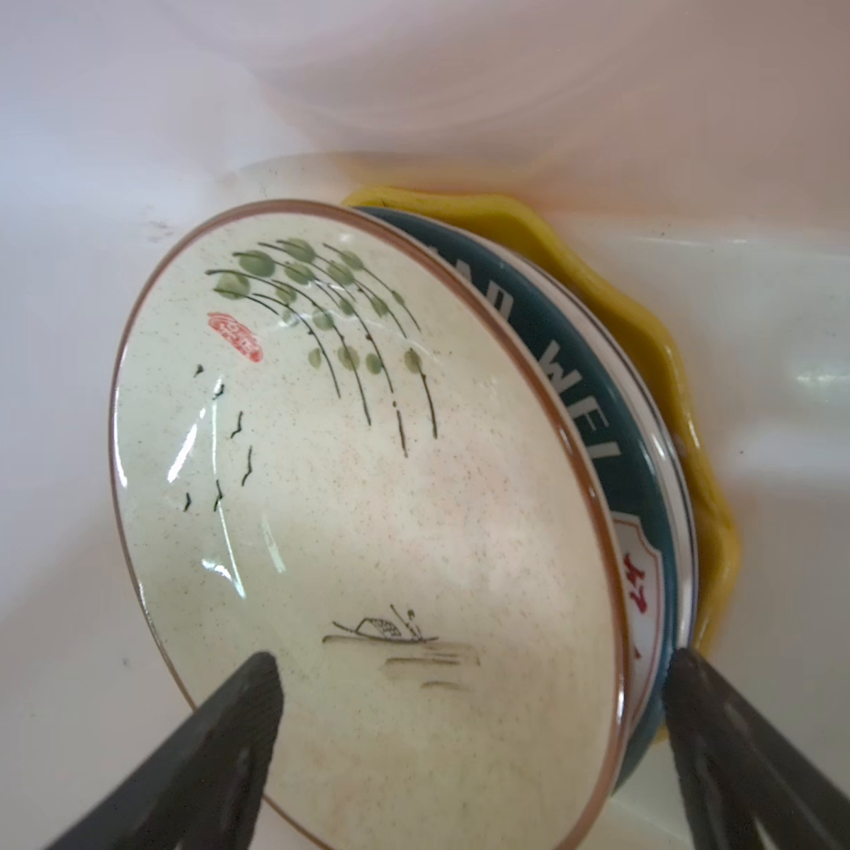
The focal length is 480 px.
To be level with the green lettered-rim plate @ (600, 411), the gripper must still advance 3.1 centimetres.
For the fingertips to be even with the cream willow-painted plate @ (358, 479), the arm must advance 6.0 centimetres.
The gripper is lined up with the yellow scalloped plate @ (682, 413) once it moves 5.5 centimetres to the right and 3.3 centimetres up.
